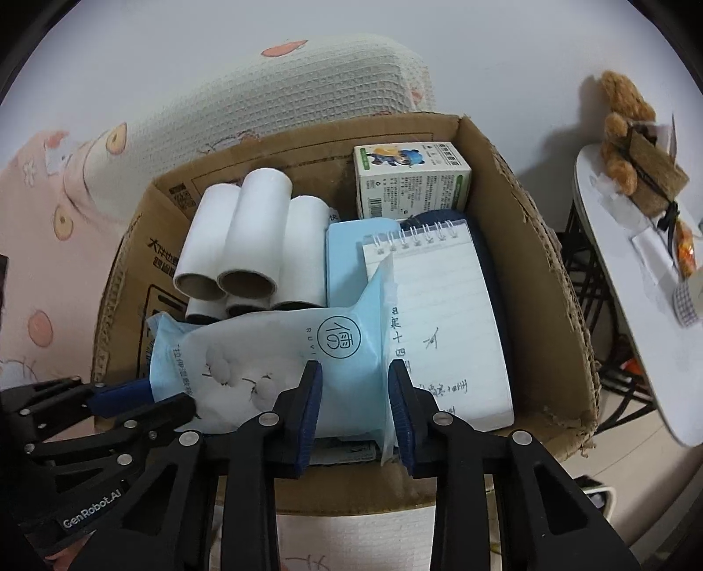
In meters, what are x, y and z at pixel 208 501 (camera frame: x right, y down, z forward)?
(-0.041, 0.059, 0.052)

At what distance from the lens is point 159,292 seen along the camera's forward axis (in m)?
0.186

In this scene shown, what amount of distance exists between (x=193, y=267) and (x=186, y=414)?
0.319 feet

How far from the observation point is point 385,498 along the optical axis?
3.43 inches

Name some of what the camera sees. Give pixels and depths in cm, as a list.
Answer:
- nearly full brown cardboard box (527,211): 12.6 cm

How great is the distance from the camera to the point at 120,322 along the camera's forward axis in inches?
5.62

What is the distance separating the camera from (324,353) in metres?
0.128

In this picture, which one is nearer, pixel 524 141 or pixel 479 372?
pixel 479 372

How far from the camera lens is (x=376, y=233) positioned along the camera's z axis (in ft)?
0.616

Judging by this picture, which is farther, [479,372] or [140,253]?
[140,253]

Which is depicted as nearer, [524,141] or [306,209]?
[306,209]

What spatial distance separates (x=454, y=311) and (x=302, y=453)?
11.5 cm

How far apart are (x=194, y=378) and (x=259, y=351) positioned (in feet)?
0.148

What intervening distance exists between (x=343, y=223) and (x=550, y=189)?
1.683ft

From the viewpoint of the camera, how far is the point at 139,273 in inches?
6.46

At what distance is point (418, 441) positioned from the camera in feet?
0.233

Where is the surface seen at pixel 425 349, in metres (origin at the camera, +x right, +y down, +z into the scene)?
(0.042, 0.030, 0.148)

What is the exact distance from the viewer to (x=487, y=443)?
2.63 inches
